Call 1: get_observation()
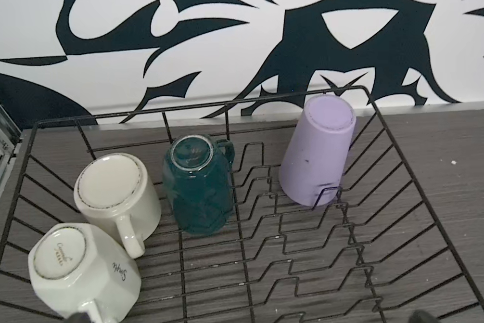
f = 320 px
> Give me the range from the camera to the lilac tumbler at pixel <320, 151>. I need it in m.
0.39 meters
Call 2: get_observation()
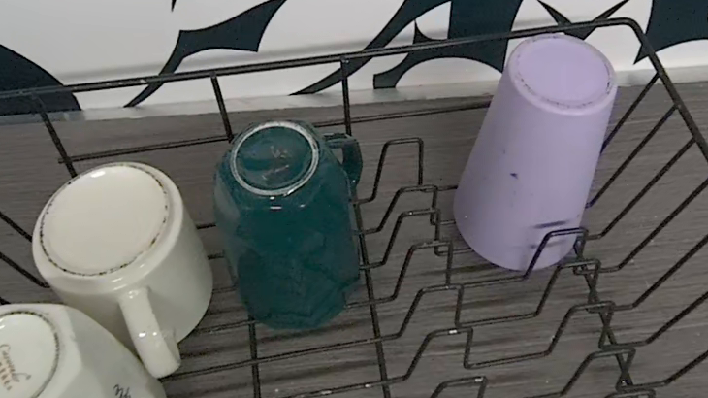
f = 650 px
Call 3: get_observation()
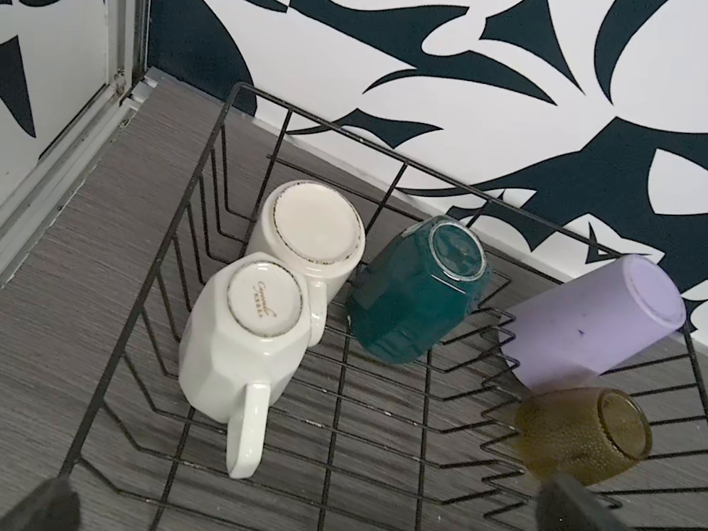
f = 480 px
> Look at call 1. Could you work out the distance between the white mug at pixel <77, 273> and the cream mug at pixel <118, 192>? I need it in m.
0.10 meters
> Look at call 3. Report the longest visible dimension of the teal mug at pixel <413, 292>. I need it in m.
0.13 meters
